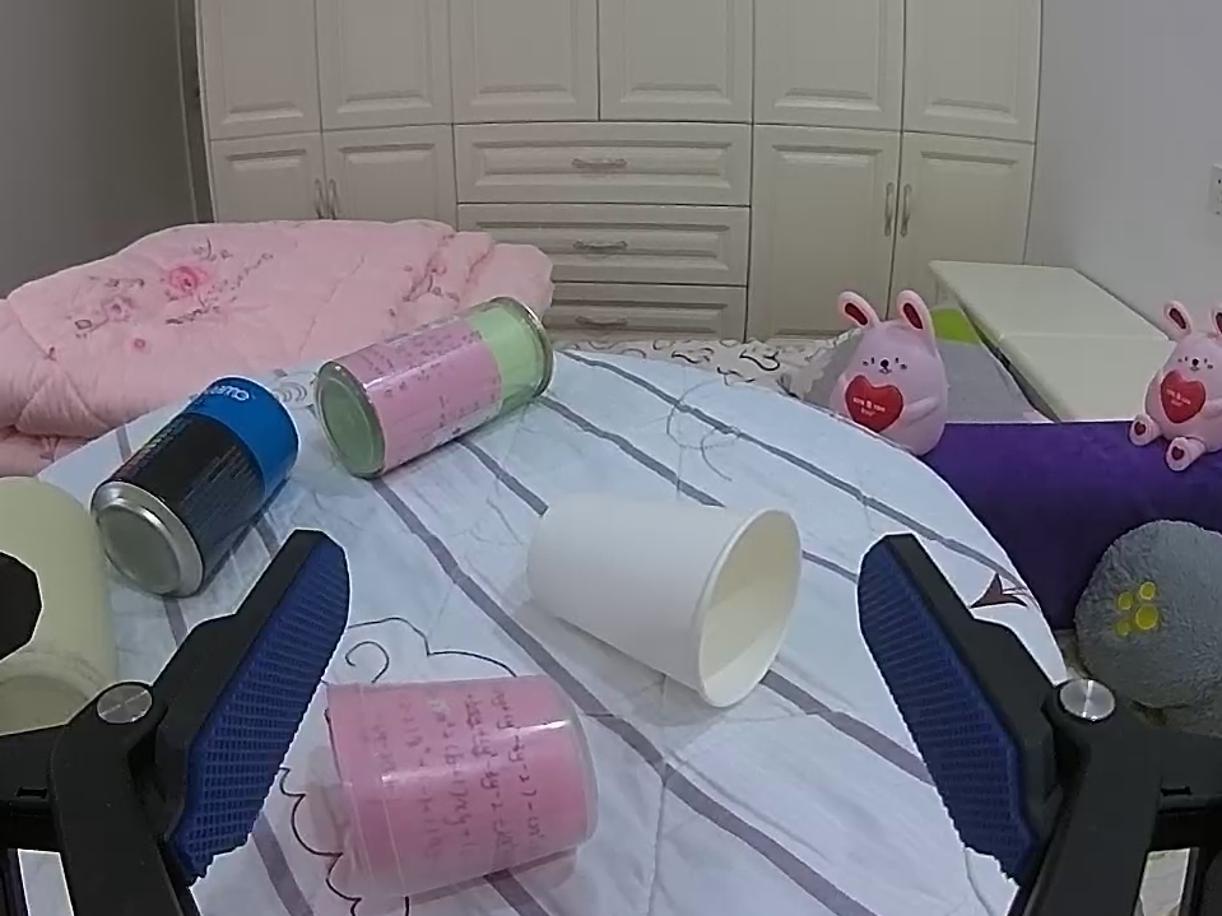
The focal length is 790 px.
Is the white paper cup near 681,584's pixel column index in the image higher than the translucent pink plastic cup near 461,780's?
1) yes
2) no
1) yes
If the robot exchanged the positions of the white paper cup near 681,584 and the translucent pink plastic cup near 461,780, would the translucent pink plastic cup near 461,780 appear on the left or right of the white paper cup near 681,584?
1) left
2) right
2) right
